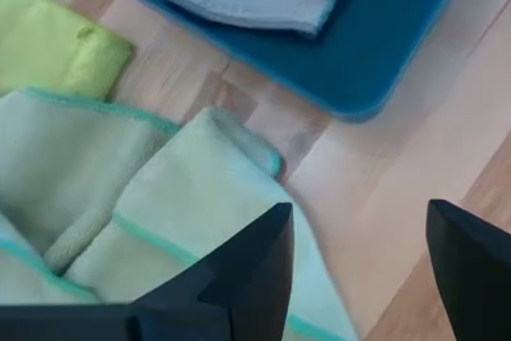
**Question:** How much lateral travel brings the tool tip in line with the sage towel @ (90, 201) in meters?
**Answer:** 0.148 meters to the left

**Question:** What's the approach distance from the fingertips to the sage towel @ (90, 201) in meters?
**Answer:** 0.133 meters

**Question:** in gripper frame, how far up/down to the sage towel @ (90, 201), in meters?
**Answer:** 0.064 meters down

